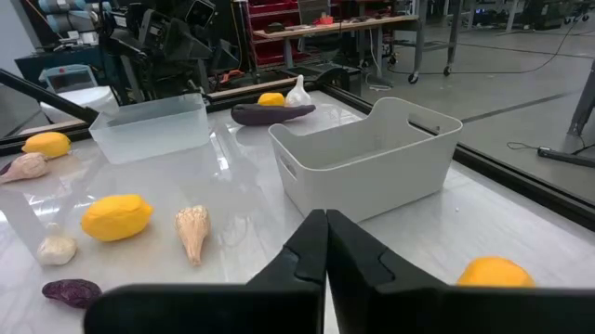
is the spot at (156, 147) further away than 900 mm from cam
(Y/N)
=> N
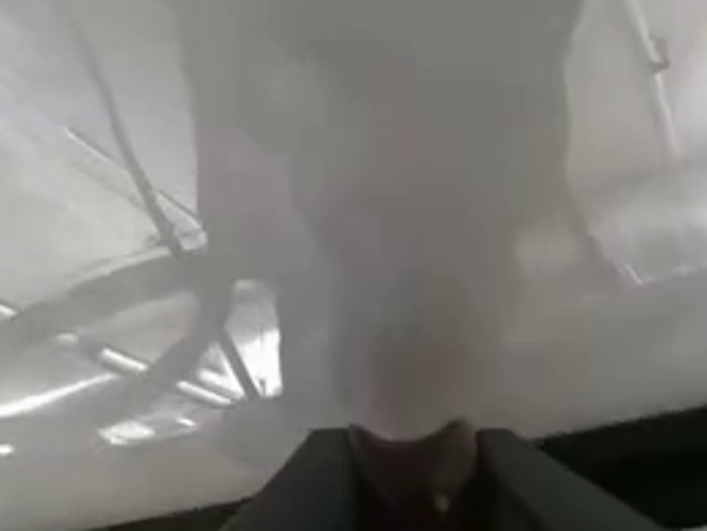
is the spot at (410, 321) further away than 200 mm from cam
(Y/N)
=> N
